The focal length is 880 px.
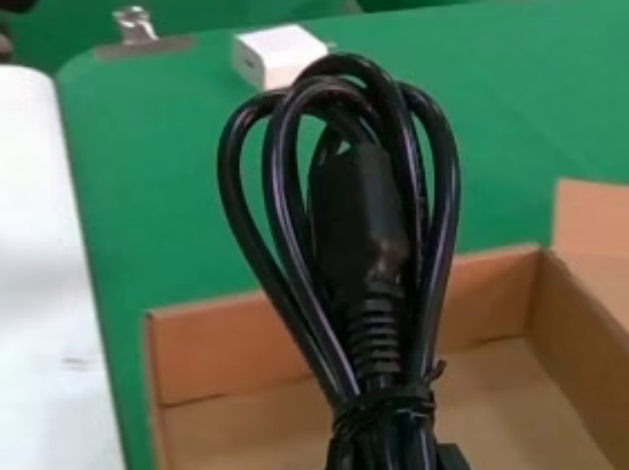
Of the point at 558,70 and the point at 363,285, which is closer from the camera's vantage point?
the point at 363,285

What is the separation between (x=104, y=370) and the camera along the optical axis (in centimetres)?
40.3

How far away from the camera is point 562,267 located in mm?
382

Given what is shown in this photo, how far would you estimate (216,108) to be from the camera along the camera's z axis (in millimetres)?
588

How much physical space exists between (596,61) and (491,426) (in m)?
0.392

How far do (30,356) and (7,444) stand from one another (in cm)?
5.0

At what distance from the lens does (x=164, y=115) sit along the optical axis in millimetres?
582

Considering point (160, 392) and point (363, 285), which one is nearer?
point (363, 285)

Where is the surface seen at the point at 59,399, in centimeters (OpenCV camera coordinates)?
(-10.9, 6.9, 38.8)

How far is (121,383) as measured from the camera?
0.395 meters

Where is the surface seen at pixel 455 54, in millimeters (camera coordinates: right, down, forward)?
(109, -140, 667)

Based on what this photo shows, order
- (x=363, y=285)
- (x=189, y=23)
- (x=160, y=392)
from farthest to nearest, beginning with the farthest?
(x=189, y=23), (x=160, y=392), (x=363, y=285)

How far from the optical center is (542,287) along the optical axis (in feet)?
1.298

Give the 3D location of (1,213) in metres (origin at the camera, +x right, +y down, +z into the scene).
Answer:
(-0.174, -0.013, 0.496)

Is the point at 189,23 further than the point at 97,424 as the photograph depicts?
Yes

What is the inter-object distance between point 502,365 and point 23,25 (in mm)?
901

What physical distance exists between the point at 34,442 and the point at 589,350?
23.1 centimetres

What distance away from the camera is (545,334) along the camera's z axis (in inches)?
15.76

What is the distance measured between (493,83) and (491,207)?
0.518 feet

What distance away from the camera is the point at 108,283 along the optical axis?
17.65 inches

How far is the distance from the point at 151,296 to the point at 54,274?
2.16 inches

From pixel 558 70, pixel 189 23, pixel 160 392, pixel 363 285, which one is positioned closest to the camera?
pixel 363 285

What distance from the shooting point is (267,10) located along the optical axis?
1.202 metres
